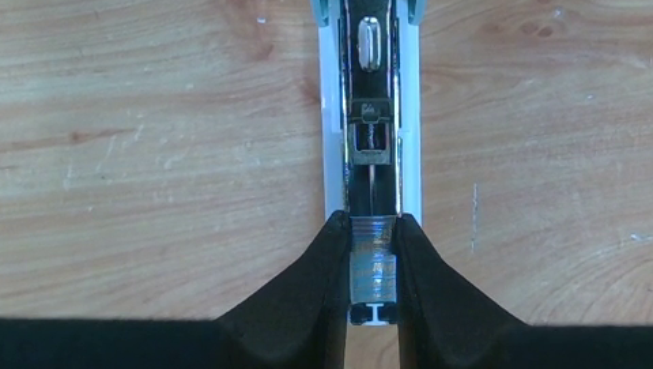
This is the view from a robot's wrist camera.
camera to the point at (596, 274) distance pls
I need it in millimetres. No need to be exact.
=> ~189 mm
camera to the point at (260, 275) distance pls
I need it in millimetres. No need to be exact.
=> ~197 mm
camera to the point at (414, 183) distance pls
I need it in millimetres. No need to be exact.
=> ~180 mm
camera to the point at (597, 259) distance pls
I need it in millimetres. No need to be exact.
=> ~188 mm
camera to the point at (52, 286) distance pls
I need it in millimetres. No need to be exact.
=> ~203 mm
camera to the point at (117, 102) distance pls
I need it in millimetres. No need to be exact.
=> ~190 mm
Depth reading at the point at (177, 19)? I need it in millimetres. No need to be exact.
=> ~184 mm
How far apart are the point at (260, 275) and the point at (414, 183) in real space, point to point? I need it in millimetres. No need to be exact.
=> ~60 mm
